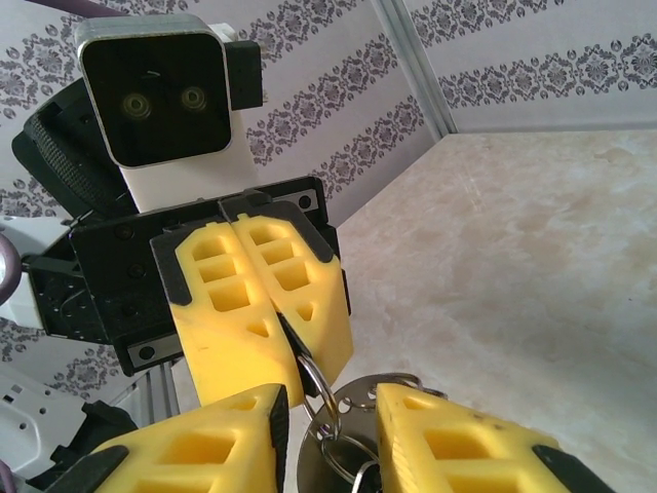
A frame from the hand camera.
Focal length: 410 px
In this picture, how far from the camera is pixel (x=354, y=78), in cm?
about 77.9 cm
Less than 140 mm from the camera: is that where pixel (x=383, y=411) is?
yes
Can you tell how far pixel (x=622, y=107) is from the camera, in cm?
about 56.2 cm
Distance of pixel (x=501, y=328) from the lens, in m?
about 0.403 m
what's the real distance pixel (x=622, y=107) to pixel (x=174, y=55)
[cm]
about 65.0 cm
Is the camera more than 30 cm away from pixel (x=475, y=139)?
yes
